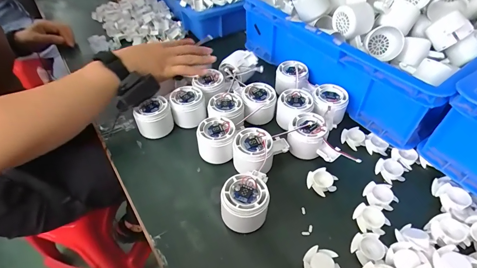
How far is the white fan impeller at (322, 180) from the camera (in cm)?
40.6
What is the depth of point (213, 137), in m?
0.411
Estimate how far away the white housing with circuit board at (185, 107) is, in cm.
49.0
